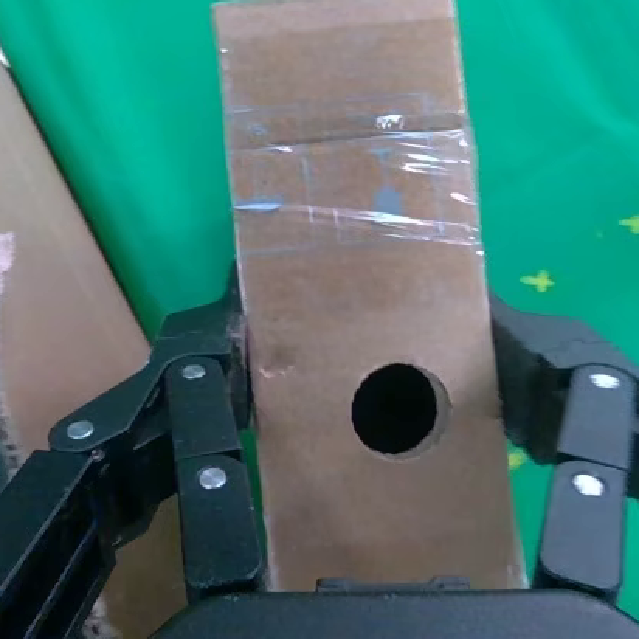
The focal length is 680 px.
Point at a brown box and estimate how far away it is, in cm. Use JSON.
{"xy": [388, 511], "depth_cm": 13.7}
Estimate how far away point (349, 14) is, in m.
0.144
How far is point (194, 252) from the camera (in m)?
0.376
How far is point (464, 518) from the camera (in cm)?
13.7
